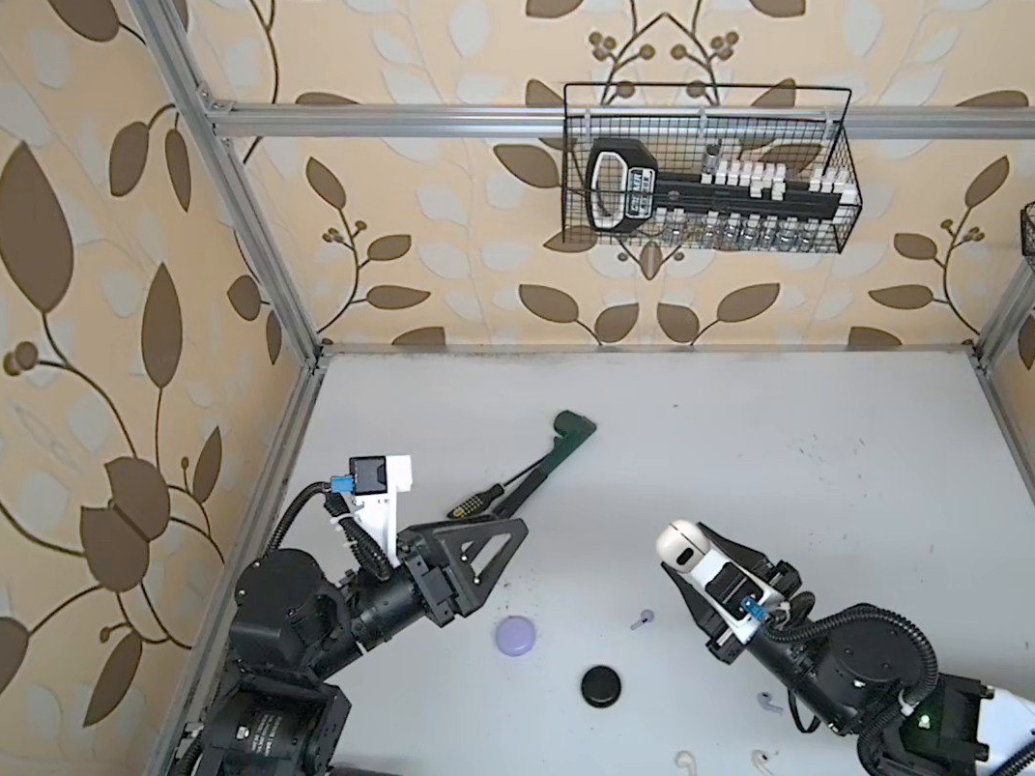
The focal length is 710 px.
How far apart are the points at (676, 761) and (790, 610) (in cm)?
36.7
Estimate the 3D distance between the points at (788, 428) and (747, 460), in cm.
9.3
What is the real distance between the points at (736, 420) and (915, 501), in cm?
28.8
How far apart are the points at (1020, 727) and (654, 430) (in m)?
0.67
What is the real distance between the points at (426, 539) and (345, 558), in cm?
6.4
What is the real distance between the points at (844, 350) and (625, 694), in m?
0.71
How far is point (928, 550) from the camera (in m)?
0.98
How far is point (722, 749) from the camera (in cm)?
82.0
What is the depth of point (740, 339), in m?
1.24
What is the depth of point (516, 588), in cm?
95.3
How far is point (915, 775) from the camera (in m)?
0.53
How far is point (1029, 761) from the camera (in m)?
0.50
